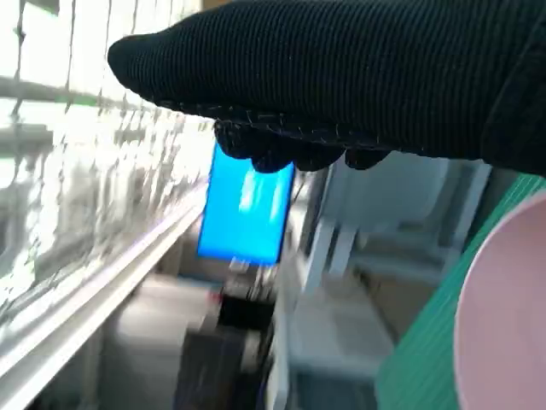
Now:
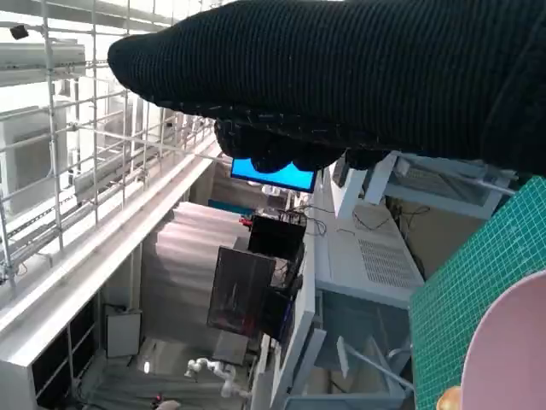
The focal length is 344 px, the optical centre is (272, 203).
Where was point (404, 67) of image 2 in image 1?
on the gripper
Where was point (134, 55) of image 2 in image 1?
on the gripper
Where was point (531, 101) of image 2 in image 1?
on the gripper
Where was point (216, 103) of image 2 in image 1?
on the gripper
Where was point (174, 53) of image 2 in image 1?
on the gripper
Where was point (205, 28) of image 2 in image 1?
on the gripper
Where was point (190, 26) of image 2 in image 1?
on the gripper
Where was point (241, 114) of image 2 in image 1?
on the gripper
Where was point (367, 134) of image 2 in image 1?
on the gripper
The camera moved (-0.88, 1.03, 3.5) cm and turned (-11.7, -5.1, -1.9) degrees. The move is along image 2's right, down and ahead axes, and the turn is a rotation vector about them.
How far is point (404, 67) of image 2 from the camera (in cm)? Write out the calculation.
Same point in image 1: it moves with the camera, so can't triangulate
Depth ≈ 5.8 cm
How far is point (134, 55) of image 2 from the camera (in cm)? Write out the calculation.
Same point in image 1: it moves with the camera, so can't triangulate
Depth ≈ 7.8 cm
